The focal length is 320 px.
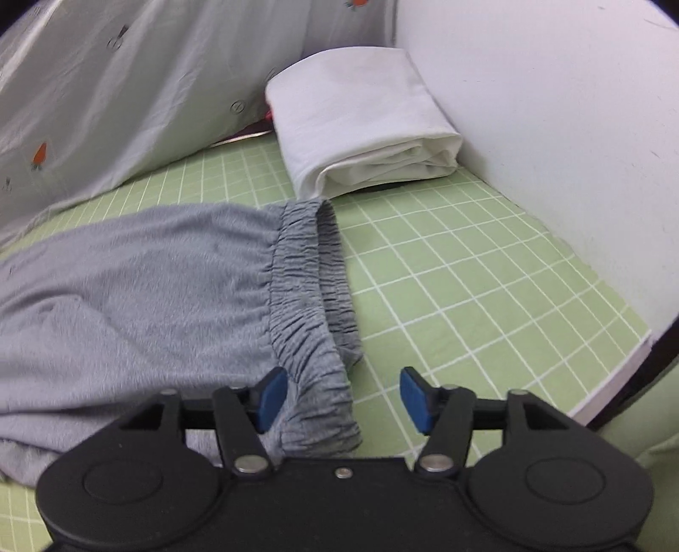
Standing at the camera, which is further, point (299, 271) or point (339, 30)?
point (339, 30)

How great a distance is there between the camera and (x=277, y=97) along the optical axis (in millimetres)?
392

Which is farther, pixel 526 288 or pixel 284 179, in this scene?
pixel 284 179

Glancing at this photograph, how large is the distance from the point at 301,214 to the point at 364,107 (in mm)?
202

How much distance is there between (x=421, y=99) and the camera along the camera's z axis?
41.5cm

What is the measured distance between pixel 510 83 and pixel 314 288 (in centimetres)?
36.0

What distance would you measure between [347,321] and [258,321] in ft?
0.22

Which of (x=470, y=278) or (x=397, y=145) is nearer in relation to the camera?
(x=470, y=278)

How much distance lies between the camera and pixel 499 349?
23.0 cm

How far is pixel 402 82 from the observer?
43.4 cm

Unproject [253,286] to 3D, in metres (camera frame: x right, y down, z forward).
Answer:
(-0.076, -0.006, 0.251)

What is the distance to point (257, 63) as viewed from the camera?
44.0cm

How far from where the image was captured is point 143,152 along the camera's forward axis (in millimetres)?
459

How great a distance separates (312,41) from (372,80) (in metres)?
0.18

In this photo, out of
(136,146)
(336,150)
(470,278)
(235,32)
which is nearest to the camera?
(470,278)

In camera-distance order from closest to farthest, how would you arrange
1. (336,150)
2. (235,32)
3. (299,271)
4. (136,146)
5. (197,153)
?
(299,271) < (336,150) < (235,32) < (136,146) < (197,153)

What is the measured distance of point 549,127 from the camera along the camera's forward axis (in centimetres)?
27.9

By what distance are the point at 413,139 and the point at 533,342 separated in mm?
263

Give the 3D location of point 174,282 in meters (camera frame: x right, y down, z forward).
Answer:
(-0.159, -0.010, 0.264)

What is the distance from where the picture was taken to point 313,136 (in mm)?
342

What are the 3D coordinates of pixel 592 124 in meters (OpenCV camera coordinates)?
(0.259, -0.178, 0.222)

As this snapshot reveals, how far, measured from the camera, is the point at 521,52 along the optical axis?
0.26 meters

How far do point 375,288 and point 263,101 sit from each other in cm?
47.7
